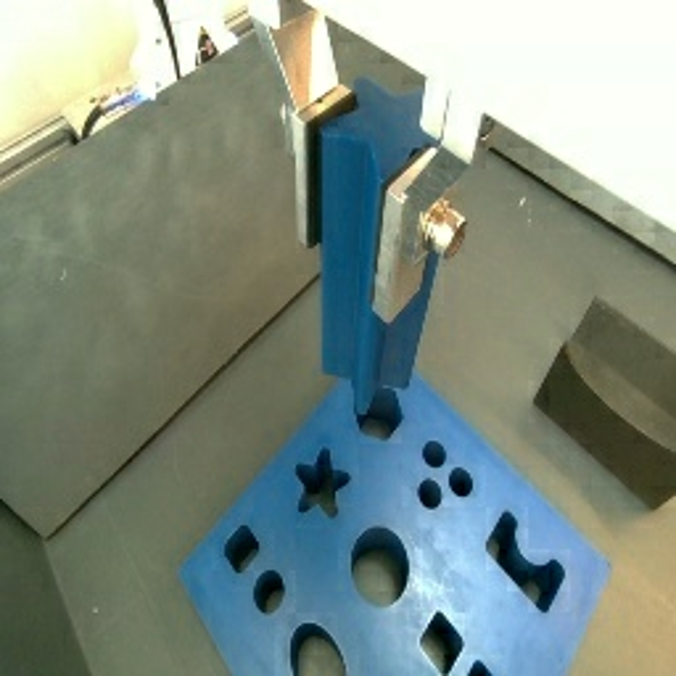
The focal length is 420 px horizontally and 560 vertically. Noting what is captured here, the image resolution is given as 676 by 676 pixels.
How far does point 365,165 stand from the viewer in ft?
0.428

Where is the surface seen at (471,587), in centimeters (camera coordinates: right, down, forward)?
(10.2, 13.3, 29.6)

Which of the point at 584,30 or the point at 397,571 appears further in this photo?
the point at 397,571

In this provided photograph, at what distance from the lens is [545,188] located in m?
0.556

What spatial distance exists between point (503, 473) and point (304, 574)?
0.168 metres

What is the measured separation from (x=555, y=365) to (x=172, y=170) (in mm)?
394

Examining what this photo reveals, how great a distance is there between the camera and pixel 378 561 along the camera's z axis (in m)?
0.350

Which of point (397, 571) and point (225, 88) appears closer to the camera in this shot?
point (397, 571)

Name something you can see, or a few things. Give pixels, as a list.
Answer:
- big flat blue block (278, 590)

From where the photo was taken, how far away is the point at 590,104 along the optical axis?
0.066 m

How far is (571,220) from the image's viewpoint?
20.75 inches

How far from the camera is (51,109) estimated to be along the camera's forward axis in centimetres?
67.8

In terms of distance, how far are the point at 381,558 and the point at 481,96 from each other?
32.6cm

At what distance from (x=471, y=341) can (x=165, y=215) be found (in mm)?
335

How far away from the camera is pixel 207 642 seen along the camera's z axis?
33.3 centimetres

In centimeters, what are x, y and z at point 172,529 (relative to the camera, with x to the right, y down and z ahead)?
(-14.4, 12.9, 37.6)

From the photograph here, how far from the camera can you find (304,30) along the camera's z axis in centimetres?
12.3

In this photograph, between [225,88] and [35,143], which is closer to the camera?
[225,88]
